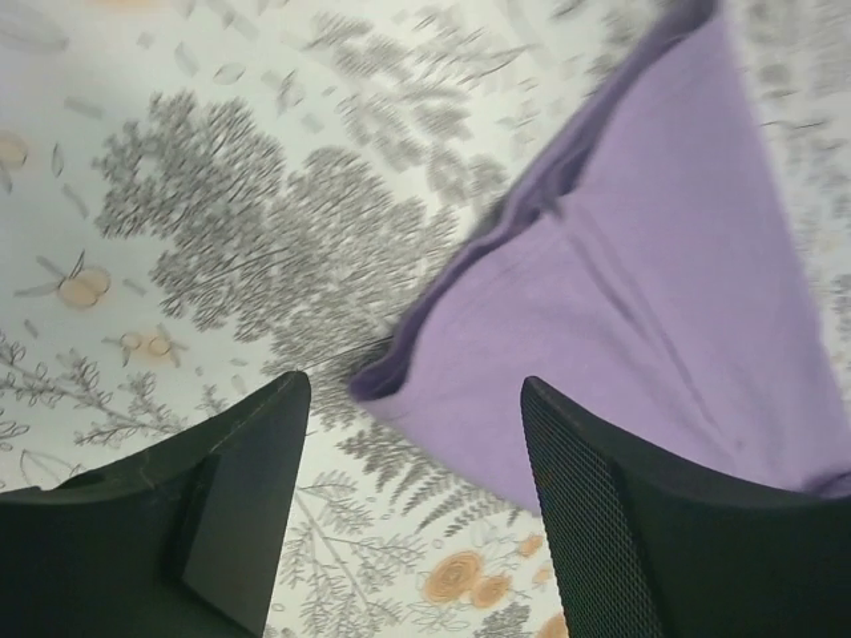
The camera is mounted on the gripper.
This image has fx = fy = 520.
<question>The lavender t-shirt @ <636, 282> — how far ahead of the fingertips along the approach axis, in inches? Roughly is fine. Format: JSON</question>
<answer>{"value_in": 4}</answer>
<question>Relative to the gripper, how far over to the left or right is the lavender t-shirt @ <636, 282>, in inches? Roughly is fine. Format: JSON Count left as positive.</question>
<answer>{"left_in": -5}</answer>
